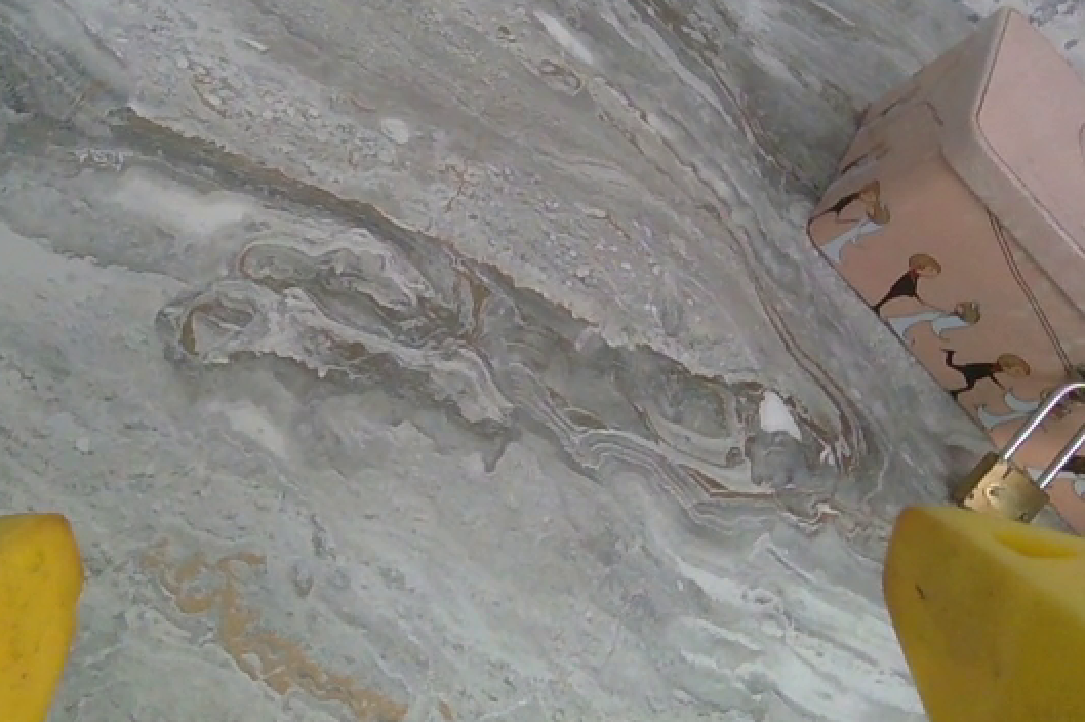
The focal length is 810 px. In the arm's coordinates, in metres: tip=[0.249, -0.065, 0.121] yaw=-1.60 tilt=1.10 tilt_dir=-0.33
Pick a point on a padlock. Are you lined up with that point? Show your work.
Padlock: pixel (1001, 489)
Spot straight below the gripper: (219, 655)
Error right in the image ≈ 0.303 m
Error up in the image ≈ 0.078 m
Image right, in the arm's axes = (cos(yaw), sin(yaw)) = (cos(-1.60), sin(-1.60)) = (-0.029, -1.000)
Image up, in the arm's axes = (-sin(yaw), cos(yaw)) = (1.000, -0.029)
Move = error right · image right + error up · image up = 0.303 · (-0.029, -1.000) + 0.078 · (1.000, -0.029) = (0.069, -0.305) m
New position = tip + move = (0.249, -0.065) + (0.069, -0.305) = (0.318, -0.370) m
Distance to move = √(0.069² + (-0.305)²) = 0.313 m
Lined up (within 0.02 m)? 0.313 ≥ 0.02, so no
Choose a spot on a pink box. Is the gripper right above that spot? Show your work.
Pink box: pixel (965, 216)
Spot straight below the gripper: (219, 655)
Error right in the image ≈ 0.261 m
Error up in the image ≈ 0.173 m
Image right, in the arm's axes = (cos(yaw), sin(yaw)) = (cos(-1.60), sin(-1.60)) = (-0.029, -1.000)
Image up, in the arm's axes = (-sin(yaw), cos(yaw)) = (1.000, -0.029)
Move = error right · image right + error up · image up = 0.261 · (-0.029, -1.000) + 0.173 · (1.000, -0.029) = (0.165, -0.266) m
New position = tip + move = (0.249, -0.065) + (0.165, -0.266) = (0.414, -0.331) m
Distance to move = √(0.165² + (-0.266)²) = 0.313 m
Lined up (within 0.02 m)? 0.313 ≥ 0.02, so no
